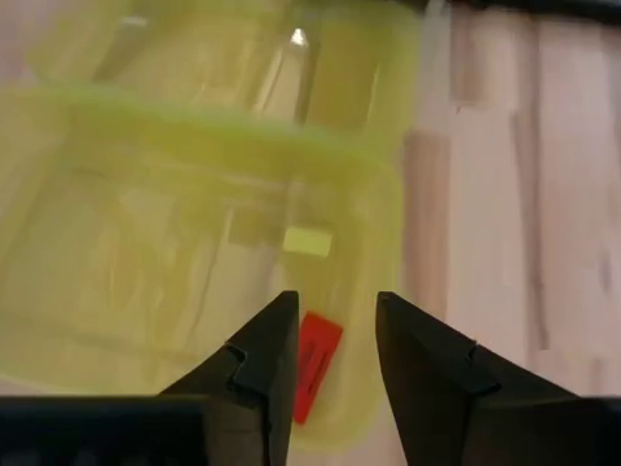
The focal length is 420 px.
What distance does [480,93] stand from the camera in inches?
11.28

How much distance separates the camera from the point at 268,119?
261 mm

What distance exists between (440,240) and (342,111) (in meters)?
0.102

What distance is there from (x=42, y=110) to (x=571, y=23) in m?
0.368

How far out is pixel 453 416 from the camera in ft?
0.214

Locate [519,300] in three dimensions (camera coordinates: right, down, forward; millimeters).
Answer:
(112, 36, 226)

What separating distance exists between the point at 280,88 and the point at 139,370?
18.7cm

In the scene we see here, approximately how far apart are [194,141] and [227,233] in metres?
0.054

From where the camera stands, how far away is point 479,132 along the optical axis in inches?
10.70

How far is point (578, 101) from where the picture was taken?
291mm

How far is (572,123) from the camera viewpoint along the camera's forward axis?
28.2 cm

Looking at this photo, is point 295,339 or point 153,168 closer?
point 295,339

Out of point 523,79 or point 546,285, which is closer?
point 546,285

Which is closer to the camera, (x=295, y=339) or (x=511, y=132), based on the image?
(x=295, y=339)

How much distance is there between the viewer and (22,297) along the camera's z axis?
20.3cm

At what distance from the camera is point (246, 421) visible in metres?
0.045

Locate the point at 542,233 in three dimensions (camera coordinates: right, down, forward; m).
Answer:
(0.134, 0.000, 0.244)

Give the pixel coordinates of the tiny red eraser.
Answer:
(317,350)
